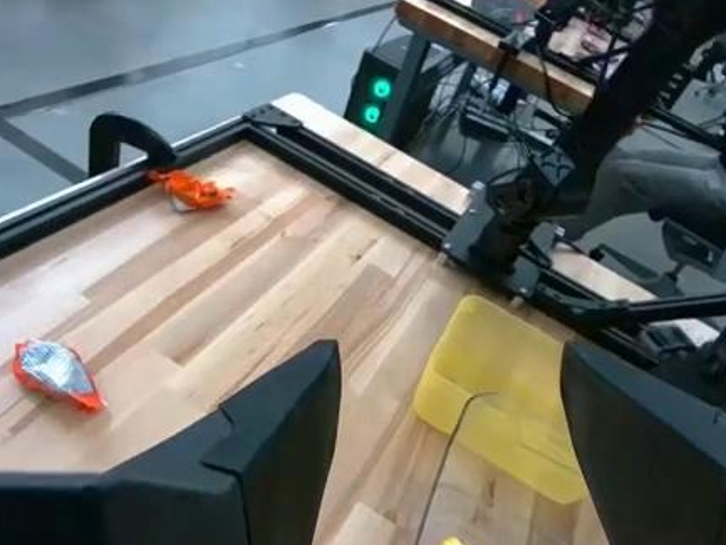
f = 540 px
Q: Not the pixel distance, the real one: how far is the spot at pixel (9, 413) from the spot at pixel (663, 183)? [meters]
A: About 2.058 m.
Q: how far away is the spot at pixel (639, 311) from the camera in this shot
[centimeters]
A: About 61.6 cm.
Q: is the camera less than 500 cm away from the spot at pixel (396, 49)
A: Yep.
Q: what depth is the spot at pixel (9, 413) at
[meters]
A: About 0.398 m.
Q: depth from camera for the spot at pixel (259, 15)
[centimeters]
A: About 351.0 cm.
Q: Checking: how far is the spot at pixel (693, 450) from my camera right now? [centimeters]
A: About 6.3 cm.
